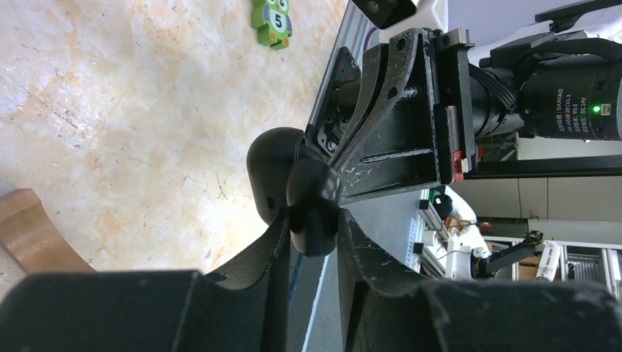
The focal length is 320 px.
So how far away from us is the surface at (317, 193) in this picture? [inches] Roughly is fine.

roughly 5 inches

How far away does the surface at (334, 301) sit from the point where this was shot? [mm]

roughly 495 millimeters

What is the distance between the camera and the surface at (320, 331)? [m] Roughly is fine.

roughly 0.46 meters

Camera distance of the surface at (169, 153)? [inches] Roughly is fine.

roughly 11 inches

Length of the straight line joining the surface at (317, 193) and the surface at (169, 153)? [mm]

roughly 211 millimeters

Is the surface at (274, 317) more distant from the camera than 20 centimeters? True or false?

false

